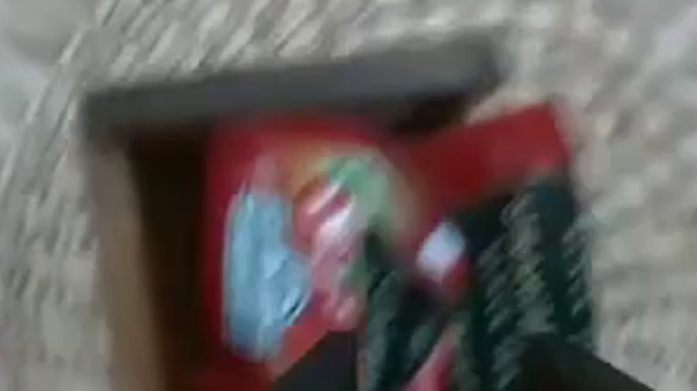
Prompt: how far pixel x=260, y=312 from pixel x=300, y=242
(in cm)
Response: 1.4

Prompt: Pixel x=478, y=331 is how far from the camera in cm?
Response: 12.1

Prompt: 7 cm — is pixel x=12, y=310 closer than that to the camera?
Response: No.

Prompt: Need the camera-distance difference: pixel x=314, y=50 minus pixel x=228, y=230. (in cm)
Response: 5.4

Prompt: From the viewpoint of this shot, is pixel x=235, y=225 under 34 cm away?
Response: Yes.

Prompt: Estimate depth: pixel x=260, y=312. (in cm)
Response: 13.2

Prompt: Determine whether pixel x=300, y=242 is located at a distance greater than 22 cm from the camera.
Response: No.

